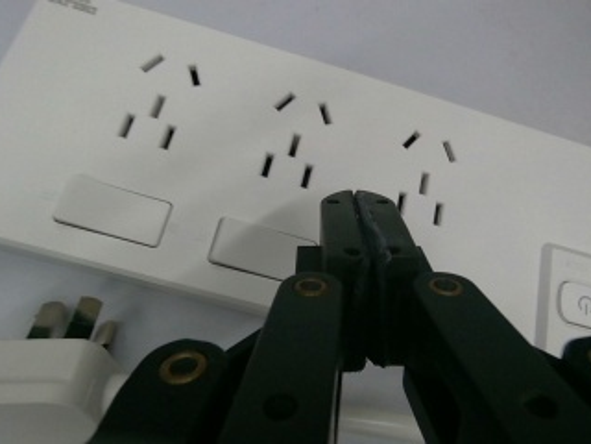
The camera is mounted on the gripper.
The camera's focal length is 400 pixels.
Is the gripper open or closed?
The gripper is closed, with its fingertips together.
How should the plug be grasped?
By its plastic body, not the prongs.
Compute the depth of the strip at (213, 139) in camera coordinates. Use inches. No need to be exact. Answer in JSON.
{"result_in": 5}
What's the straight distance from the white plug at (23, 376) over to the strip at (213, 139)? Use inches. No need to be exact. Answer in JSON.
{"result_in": 3}
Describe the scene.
A white power strip with three groups of socket slots lies at an angle on a pale surface. Below it on the left is a white plug with metal prongs. Black gripper fingers reach in from the bottom of the view.
